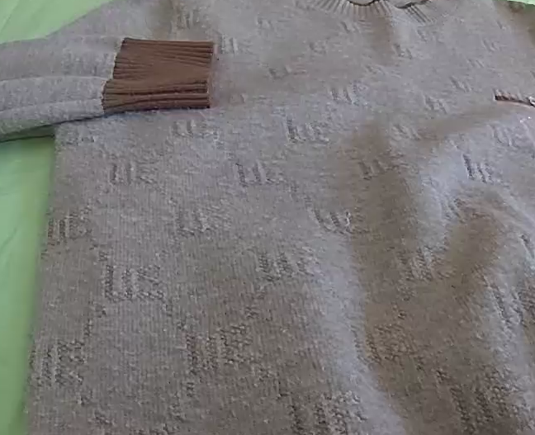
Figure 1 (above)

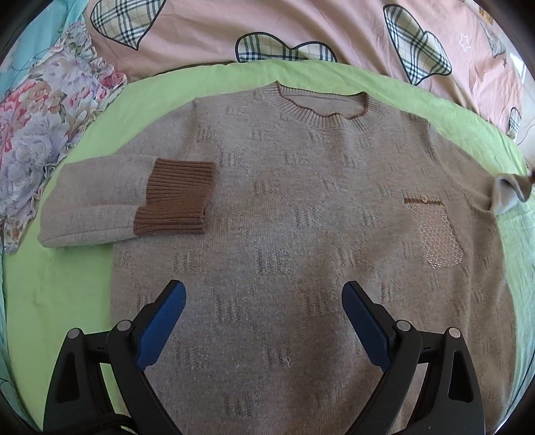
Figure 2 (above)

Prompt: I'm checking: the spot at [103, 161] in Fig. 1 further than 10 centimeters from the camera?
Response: yep

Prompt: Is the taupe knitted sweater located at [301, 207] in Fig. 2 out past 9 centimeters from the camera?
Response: yep

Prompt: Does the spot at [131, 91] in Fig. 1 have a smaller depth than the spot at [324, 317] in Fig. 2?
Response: nope

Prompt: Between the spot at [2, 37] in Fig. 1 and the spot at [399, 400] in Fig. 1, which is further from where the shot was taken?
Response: the spot at [2, 37] in Fig. 1

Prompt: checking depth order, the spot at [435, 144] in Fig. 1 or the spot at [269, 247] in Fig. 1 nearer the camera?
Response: the spot at [269, 247] in Fig. 1

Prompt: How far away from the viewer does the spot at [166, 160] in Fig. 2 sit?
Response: roughly 18.0 centimeters

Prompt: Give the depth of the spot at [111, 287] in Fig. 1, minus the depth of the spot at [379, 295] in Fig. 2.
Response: 6.0 centimeters

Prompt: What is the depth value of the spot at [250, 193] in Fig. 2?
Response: roughly 18.1 centimeters

